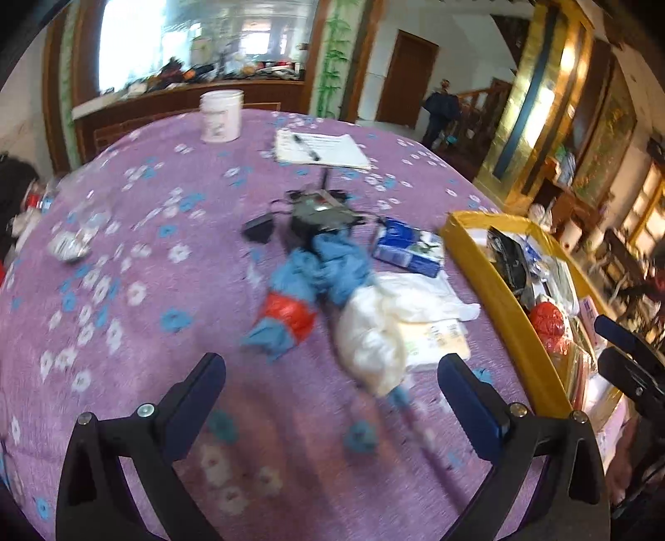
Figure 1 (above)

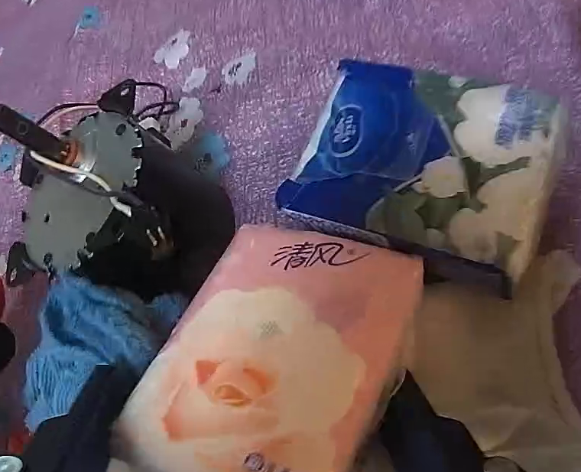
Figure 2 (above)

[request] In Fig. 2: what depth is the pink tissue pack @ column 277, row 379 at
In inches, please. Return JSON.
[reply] {"answer_in": 3.7}
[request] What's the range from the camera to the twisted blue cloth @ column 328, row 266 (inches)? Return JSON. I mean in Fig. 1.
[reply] {"answer_in": 7.0}
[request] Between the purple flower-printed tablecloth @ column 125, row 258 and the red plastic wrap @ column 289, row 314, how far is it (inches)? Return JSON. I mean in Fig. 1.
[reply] {"answer_in": 7.5}
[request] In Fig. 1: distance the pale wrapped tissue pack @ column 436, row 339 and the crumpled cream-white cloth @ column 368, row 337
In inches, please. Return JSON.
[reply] {"answer_in": 3.0}
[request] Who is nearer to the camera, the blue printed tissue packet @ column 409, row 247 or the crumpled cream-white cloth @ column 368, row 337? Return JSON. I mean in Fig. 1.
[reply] {"answer": "crumpled cream-white cloth"}
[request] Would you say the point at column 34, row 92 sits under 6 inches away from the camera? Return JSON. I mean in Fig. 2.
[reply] {"answer": false}
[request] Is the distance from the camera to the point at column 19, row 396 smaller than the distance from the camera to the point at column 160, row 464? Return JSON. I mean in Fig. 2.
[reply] {"answer": false}
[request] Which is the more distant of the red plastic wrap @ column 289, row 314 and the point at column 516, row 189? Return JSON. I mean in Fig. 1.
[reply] {"answer": "point at column 516, row 189"}
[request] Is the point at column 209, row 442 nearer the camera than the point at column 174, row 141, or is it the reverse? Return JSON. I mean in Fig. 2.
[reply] {"answer": "point at column 209, row 442"}
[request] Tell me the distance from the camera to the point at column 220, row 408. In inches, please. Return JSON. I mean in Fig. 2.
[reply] {"answer_in": 3.6}
